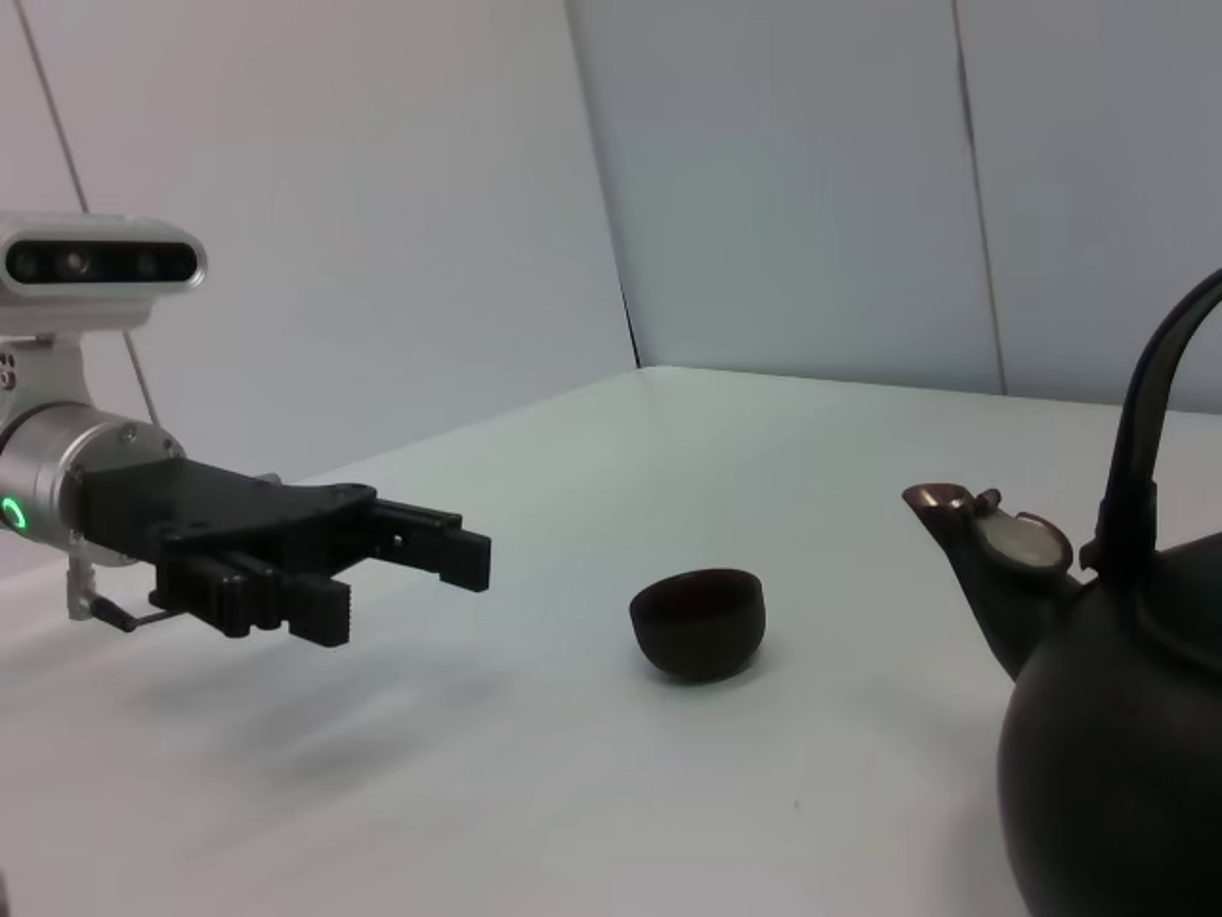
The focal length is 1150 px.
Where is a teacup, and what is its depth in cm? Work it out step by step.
Pixel: (697, 619)
Edges: (637, 637), (765, 616)
Apparent size = √((765 - 637)² + (637 - 616)²) = 130 px
True size ≈ 4.8 cm
Depth = focal length · true size / apparent size = 1150 · 4.8 / 130 = 42.5 cm
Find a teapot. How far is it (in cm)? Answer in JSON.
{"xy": [1117, 767], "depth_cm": 20.6}
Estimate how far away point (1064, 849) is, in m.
0.210
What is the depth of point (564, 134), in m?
0.970
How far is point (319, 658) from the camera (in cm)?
52.9
